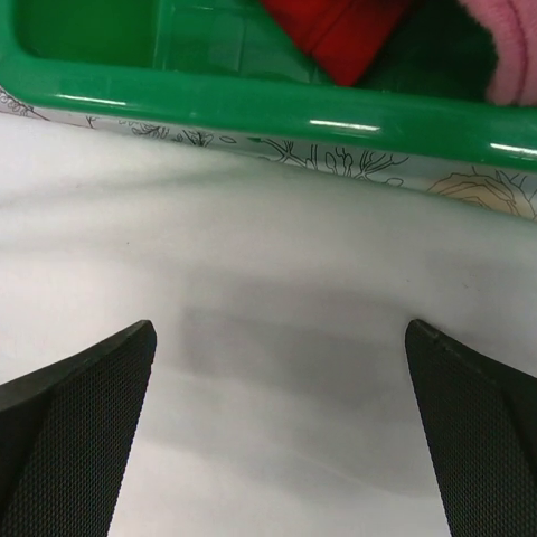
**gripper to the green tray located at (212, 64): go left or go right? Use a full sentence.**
To reach the green tray located at (212, 64), the hand has to go left.

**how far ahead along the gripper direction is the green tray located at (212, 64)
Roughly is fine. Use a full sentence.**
The approach depth from the fingertips to the green tray located at (212, 64) is about 8 centimeters.

